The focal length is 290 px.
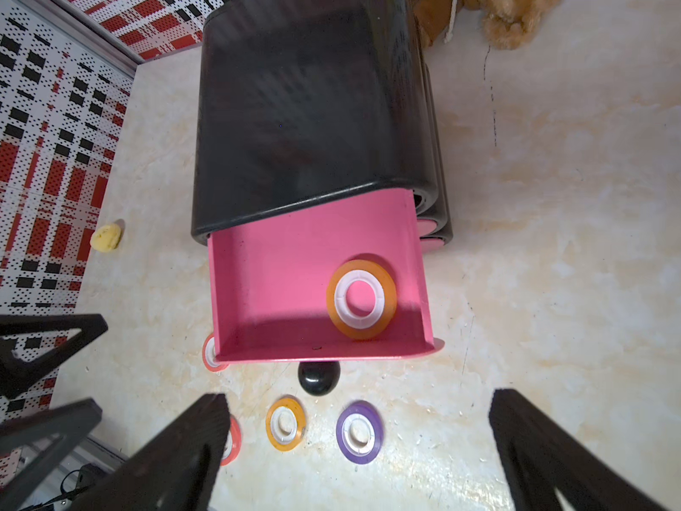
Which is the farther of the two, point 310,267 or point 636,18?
point 636,18

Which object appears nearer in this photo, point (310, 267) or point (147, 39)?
point (310, 267)

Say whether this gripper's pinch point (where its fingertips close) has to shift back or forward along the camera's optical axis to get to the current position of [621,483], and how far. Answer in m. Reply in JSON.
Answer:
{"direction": "back", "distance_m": 0.038}

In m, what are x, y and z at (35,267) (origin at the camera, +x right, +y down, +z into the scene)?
(-0.589, 0.022, 0.586)

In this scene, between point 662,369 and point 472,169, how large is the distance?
238mm

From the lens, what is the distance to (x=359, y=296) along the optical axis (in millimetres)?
220

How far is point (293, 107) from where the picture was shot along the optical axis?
0.673 feet

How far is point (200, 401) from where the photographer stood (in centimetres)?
9.2

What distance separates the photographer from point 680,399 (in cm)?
22.0

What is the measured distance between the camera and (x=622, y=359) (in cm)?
24.0

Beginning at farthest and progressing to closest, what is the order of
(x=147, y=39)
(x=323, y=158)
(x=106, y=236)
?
(x=147, y=39)
(x=106, y=236)
(x=323, y=158)

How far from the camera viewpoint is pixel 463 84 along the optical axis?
1.134 ft

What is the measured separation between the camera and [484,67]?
1.107ft

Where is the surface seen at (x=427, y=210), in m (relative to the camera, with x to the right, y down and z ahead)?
(0.065, -0.031, 0.208)

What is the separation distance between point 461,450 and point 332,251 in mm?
229

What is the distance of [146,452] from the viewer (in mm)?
73

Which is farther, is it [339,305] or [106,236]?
[106,236]

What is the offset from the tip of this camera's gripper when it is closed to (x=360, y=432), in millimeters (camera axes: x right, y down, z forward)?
(18, 138, 232)

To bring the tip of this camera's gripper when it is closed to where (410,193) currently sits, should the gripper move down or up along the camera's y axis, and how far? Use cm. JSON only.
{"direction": "up", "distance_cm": 8.5}

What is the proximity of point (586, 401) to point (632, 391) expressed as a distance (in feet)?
0.115

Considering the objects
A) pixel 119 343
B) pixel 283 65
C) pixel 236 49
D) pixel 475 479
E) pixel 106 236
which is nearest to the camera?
pixel 283 65

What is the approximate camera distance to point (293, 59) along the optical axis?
0.214 metres

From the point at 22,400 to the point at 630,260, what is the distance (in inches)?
37.25

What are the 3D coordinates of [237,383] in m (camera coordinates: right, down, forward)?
(-0.143, 0.166, 0.412)

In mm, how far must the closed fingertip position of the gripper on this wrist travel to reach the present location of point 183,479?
53

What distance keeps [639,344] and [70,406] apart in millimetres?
421

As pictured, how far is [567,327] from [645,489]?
12.5cm
